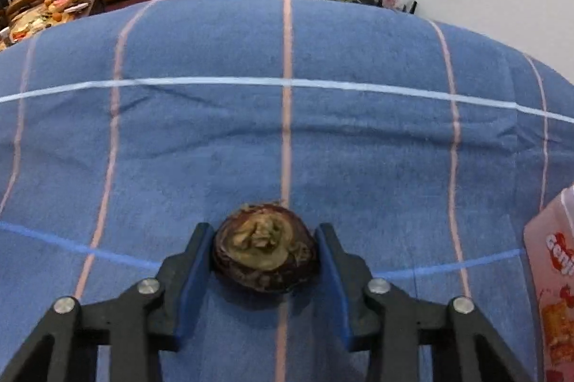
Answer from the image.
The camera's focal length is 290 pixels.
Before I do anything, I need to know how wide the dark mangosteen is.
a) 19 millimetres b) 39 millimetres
b
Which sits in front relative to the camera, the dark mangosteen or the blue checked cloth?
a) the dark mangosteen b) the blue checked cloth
a
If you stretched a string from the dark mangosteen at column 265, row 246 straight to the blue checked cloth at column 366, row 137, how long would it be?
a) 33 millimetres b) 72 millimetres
b
